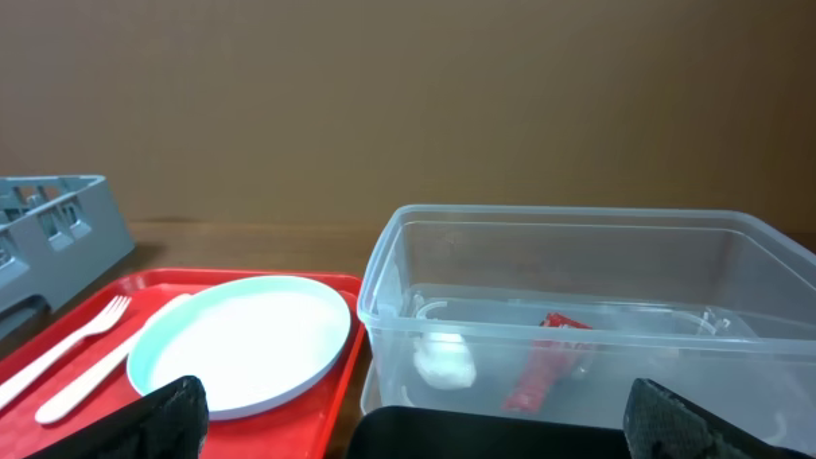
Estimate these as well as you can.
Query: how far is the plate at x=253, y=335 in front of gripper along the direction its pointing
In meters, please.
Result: 0.255 meters
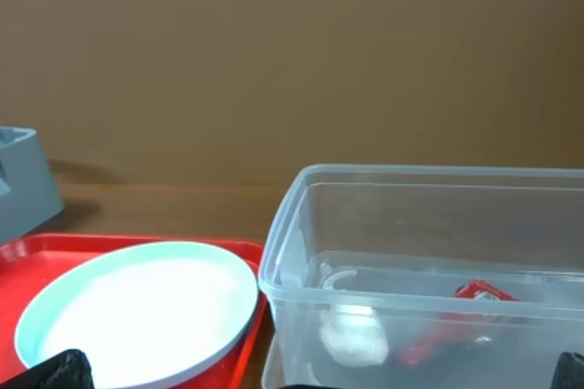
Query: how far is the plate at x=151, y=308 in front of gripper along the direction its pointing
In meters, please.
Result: 0.253 meters
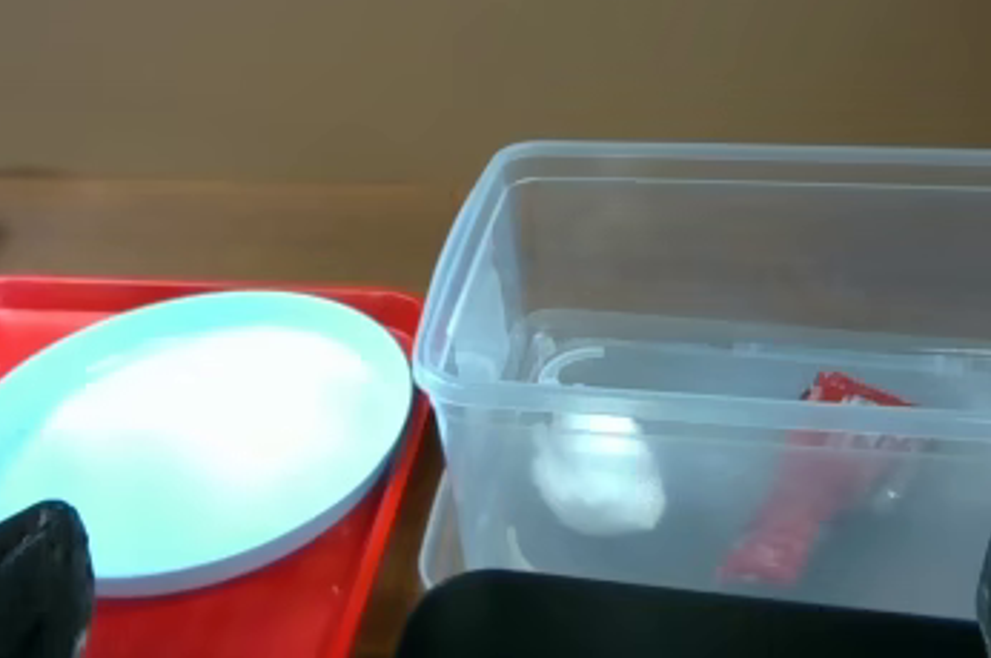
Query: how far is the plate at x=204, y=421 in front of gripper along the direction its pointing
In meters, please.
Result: 0.252 meters
